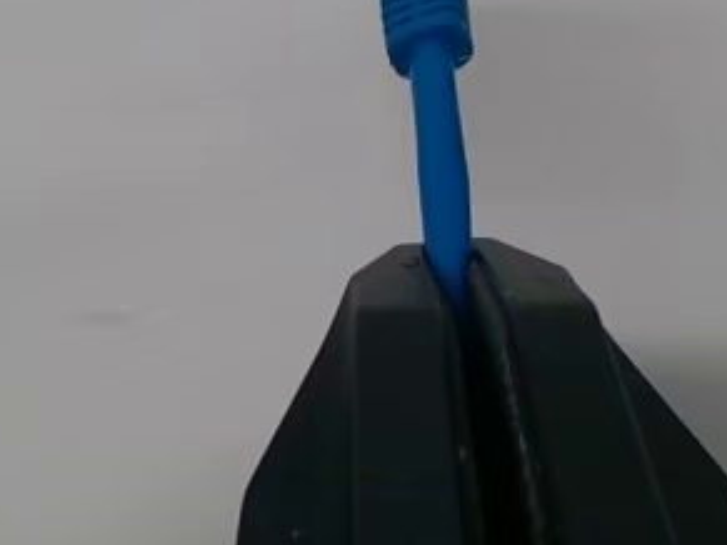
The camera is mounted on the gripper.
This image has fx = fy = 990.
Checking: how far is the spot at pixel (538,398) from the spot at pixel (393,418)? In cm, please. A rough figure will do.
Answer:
Straight line: 1 cm.
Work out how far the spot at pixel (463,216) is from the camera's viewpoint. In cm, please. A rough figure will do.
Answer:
About 9 cm from the camera.
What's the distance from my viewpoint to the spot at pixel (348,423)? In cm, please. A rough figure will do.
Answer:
About 7 cm from the camera.
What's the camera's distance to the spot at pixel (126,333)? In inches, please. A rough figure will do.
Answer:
Its depth is about 6 in.
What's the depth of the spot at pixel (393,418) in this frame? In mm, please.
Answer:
Estimated at 67 mm.
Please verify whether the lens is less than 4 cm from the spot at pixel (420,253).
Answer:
Nope.
